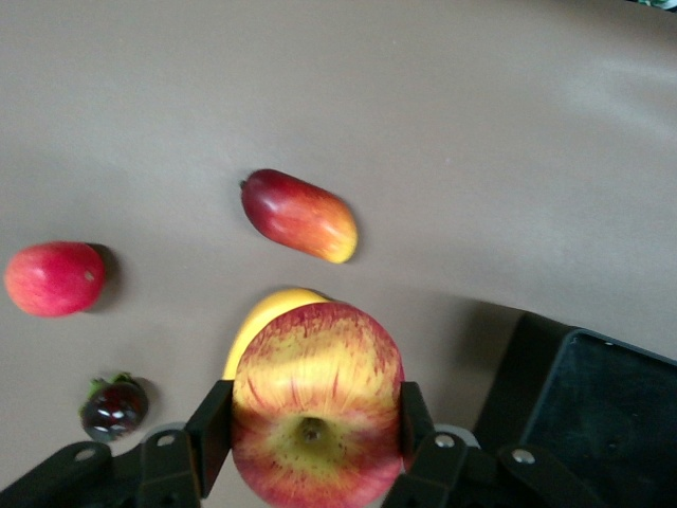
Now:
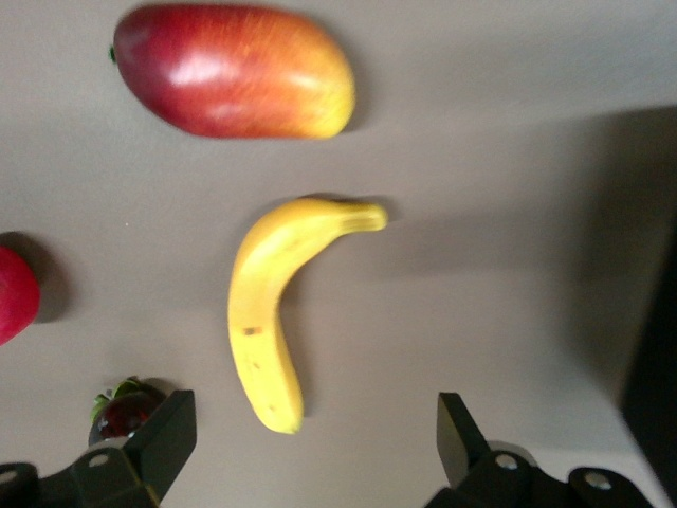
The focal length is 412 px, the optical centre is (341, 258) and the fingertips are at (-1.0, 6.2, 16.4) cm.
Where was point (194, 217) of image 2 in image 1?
[232, 277]
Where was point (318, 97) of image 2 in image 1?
[338, 242]
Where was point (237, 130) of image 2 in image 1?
[292, 243]
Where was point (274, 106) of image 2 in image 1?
[316, 239]
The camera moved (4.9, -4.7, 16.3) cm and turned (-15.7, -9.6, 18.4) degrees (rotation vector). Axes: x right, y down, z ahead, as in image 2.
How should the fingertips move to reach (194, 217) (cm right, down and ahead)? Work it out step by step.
In image 1: (232, 277)
Lens distortion: small
With the camera's turn undone = (232, 277) rotated by (15.7, 9.6, -18.4) degrees = (295, 188)
Disparity in x = 295 - 194 = 101 px
Pixels from centre = 295 - 341 = -46 px
Depth = (focal length · move right - pixels from centre · move ahead) / disparity = (412 · 4.9 - (-46) · 16.3) / 101 = (2018.8 - (-749.8)) / 101 = 2768.6 / 101 = 27.4 cm
Right of the camera = (x - centre x) · depth / focal length = (194 - 341) · 27.4 / 412 = -9.8 cm
Down from the camera = (y - centre y) · depth / focal length = (217 - 258) · 27.4 / 412 = -2.7 cm
Offset = (right, down, depth) - fingertips = (-9.8, -2.7, 27.4) - (-1.0, 6.2, 16.4) = (-8.8, -8.9, 11.0) cm
Would closing now pinch that exact spot? no
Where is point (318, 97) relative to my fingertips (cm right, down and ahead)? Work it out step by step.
In image 1: (338, 242)
Lens distortion: small
With the camera's turn undone = (338, 242) rotated by (15.7, 9.6, -18.4) degrees = (384, 116)
Disparity in x = 384 - 318 = 66 px
Pixels from centre = 384 - 341 = 43 px
Depth = (focal length · move right - pixels from centre · move ahead) / disparity = (412 · 4.9 - 43 · 16.3) / 66 = (2018.8 - 700.9) / 66 = 1317.9 / 66 = 20.0 cm
Right of the camera = (x - centre x) · depth / focal length = (318 - 341) · 20.0 / 412 = -1.1 cm
Down from the camera = (y - centre y) · depth / focal length = (97 - 258) · 20.0 / 412 = -7.8 cm
Offset = (right, down, depth) - fingertips = (-1.1, -7.8, 20.0) - (-1.0, 6.2, 16.4) = (-0.1, -14.0, 3.6) cm
Would closing now pinch that exact spot? no
